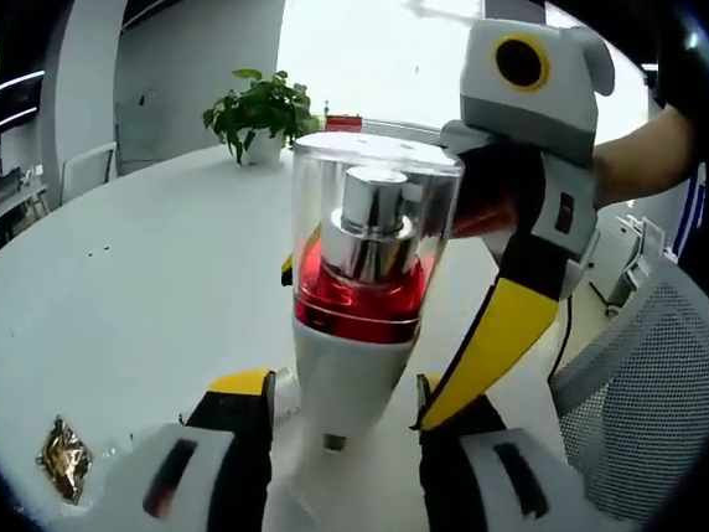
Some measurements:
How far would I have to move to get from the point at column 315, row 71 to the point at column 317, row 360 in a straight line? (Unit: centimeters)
They're about 250.6 cm apart.
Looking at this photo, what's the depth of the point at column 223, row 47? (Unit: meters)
It's roughly 1.630 m from the lens.
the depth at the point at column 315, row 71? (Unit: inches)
72.4 in, roughly.
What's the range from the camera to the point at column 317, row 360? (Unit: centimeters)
The camera is 7.5 cm from the point at column 317, row 360.
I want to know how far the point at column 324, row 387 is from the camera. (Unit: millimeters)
The point at column 324, row 387 sits about 84 mm away.
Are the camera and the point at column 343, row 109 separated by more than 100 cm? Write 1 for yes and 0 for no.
1
